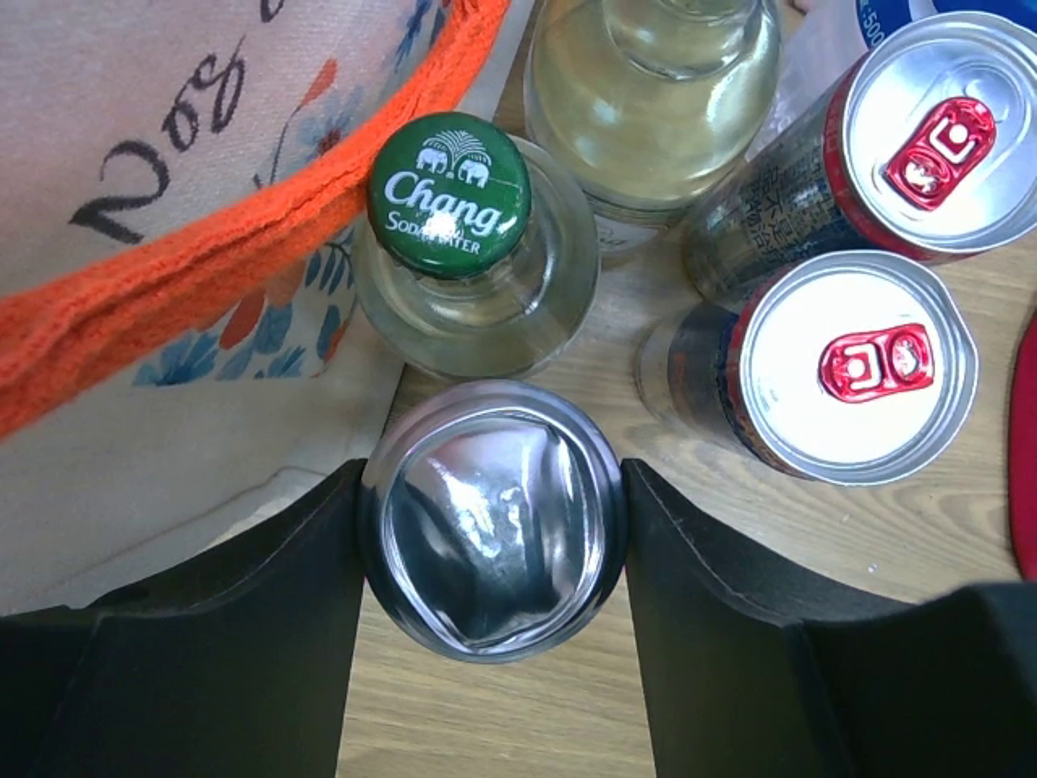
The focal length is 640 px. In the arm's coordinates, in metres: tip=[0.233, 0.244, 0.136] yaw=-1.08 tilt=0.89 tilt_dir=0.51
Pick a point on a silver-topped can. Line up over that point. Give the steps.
Silver-topped can: at (491, 519)
Going straight down, the gripper lands at: (496, 476)
Error right in the image ~ 0.001 m
Error up in the image ~ -0.005 m
Image right, in the arm's axes = (cos(yaw), sin(yaw)) = (cos(-1.08), sin(-1.08)) = (0.471, -0.882)
Image up, in the arm's axes = (-sin(yaw), cos(yaw)) = (0.882, 0.471)
Move = error right * image right + error up * image up = 0.001 * (0.471, -0.882) + (-0.005) * (0.882, 0.471) = (-0.004, -0.003) m
Goal = tip + move = (0.233, 0.244) + (-0.004, -0.003) = (0.229, 0.241) m
Distance to move = sqrt((-0.004)**2 + (-0.003)**2) = 0.005 m
Lined up to begin with (within 0.02 m)? 0.005 < 0.02, so yes
